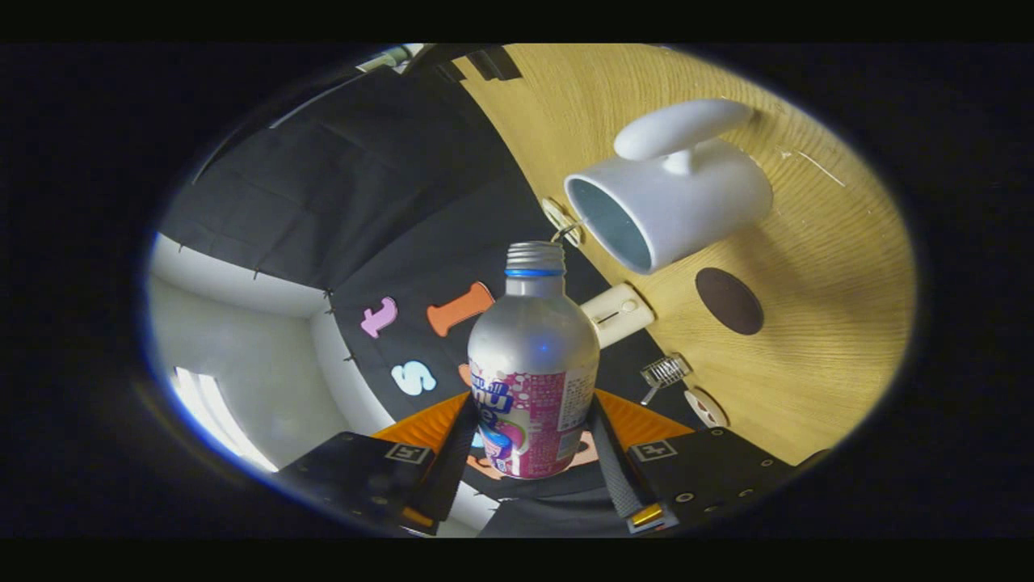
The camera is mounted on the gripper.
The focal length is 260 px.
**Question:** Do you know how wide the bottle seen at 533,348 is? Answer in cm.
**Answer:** Around 5.6 centimeters.

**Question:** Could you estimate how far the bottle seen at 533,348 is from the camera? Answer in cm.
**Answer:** Around 10.0 centimeters.

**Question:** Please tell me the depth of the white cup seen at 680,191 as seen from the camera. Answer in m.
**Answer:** Around 0.083 meters.

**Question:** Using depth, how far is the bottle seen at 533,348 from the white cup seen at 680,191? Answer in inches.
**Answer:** Around 3.7 inches.

